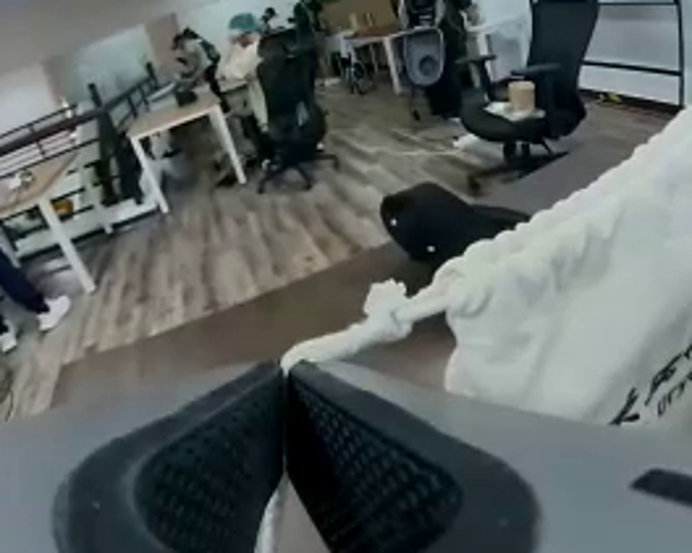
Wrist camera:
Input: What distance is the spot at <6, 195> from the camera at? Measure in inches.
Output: 69.0 inches
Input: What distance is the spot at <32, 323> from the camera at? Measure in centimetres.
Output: 200.6 centimetres
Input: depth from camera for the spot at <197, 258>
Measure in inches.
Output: 90.0 inches
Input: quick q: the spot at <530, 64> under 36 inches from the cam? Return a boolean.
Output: False
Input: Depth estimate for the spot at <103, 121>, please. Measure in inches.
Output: 101.7 inches
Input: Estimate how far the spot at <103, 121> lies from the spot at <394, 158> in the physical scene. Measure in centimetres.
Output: 233.8 centimetres
